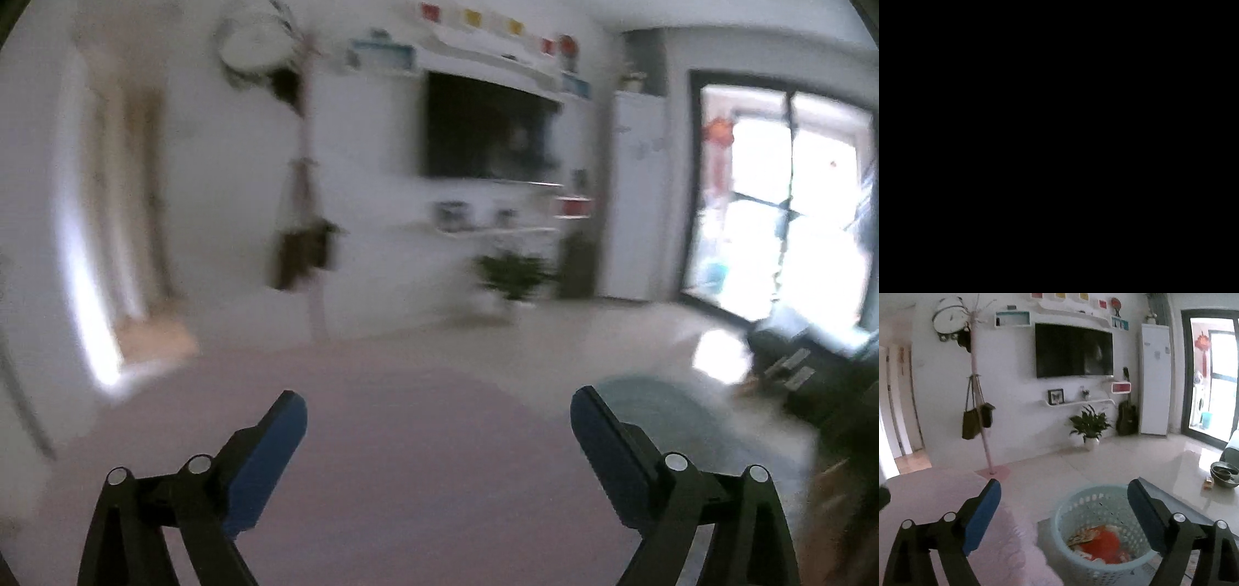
which one closer to camera, pixel [1095, 417] or the small packet located at [1209, 483]? Reply in plain English. -> The nearer one is the small packet located at [1209, 483].
What's the depth of pixel [1048, 376] in this frame? Round it. Reply in plain English. -> Depth: 6 feet.
What's the distance from my viewpoint to pixel [1169, 470]? Round it. Reply in plain English. -> I'd estimate 3 feet.
Pixel [1093, 377] — depth? Round it. Reply in plain English. -> 7 feet.
Which is nearer to us in this shot, pixel [1049, 459] or pixel [1035, 571]? Reply in plain English. -> That's pixel [1035, 571].
Check whether the distance from the camera to pixel [1107, 510] exceeds 3.2 feet. Write 1 for yes and 0 for no. -> 0
From the small packet located at [1209, 483], how far is pixel [1169, 470]? Round it. Reply in plain English. -> My estimate is 1 foot.
